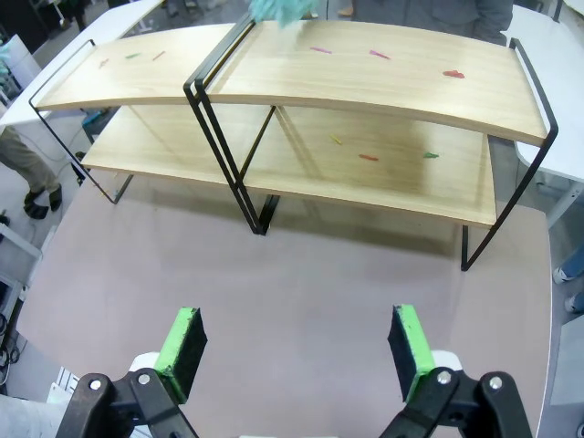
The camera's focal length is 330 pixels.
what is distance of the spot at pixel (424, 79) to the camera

32.6 cm

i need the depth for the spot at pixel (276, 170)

52.3 cm

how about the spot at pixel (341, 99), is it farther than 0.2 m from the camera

Yes

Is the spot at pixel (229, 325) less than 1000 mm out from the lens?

Yes

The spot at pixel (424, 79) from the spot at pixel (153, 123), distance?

54.9 cm

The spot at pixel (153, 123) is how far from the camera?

64.3 cm

